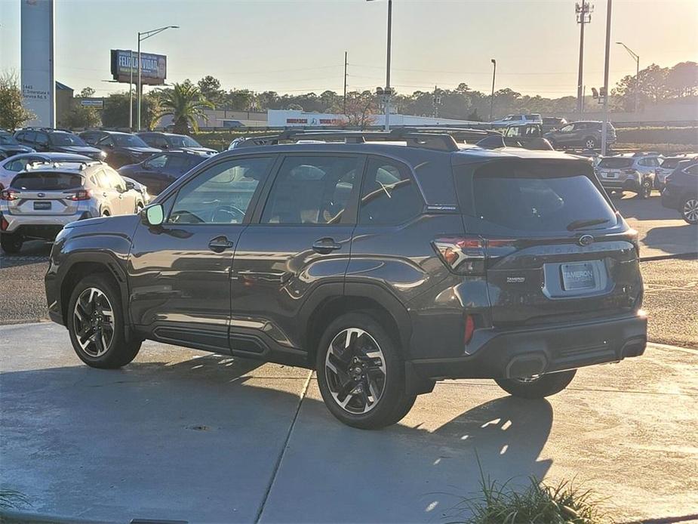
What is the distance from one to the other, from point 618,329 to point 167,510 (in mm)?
2982

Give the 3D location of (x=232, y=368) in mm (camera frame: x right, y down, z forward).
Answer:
(-985, 905, 7539)

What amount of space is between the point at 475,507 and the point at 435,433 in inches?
52.1

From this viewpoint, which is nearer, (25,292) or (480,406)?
(480,406)

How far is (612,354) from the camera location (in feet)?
18.5

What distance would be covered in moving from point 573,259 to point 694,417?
171cm

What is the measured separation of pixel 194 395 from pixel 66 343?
234cm

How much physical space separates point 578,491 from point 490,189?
1.86 meters

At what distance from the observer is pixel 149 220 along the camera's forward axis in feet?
22.6

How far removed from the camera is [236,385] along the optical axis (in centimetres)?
698

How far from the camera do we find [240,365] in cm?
764

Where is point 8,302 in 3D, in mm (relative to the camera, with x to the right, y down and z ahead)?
(-4040, 479, 10555)

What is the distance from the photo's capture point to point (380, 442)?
5.59m

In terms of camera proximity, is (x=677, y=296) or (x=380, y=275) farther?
(x=677, y=296)

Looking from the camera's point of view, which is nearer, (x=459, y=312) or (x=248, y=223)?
(x=459, y=312)

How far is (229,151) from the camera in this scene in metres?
6.76

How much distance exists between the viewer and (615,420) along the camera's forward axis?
20.2 feet

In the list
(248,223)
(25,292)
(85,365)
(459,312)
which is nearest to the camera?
(459,312)

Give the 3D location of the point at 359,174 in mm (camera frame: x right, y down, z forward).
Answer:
(70, -584, 5910)

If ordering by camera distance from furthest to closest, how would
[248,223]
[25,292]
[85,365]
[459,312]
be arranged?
[25,292] > [85,365] > [248,223] > [459,312]

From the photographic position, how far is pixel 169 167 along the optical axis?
88.6ft

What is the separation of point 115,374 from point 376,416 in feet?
8.48

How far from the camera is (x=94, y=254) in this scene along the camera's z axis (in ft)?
23.7
